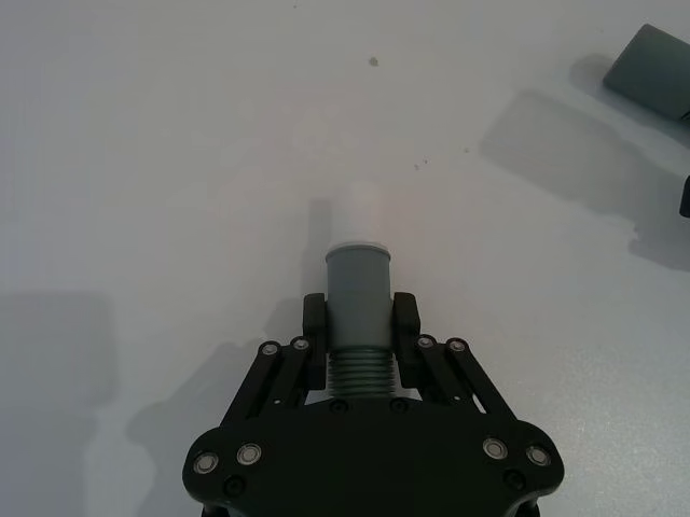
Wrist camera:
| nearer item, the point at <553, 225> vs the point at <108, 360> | the point at <108, 360> |
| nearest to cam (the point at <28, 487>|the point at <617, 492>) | the point at <28, 487> |
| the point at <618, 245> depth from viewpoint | 8.5 in |
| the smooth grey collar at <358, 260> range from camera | 6.6 in |
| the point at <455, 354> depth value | 5.8 in |
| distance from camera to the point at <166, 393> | 6.6 in |
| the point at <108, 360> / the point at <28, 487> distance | 1.9 in |
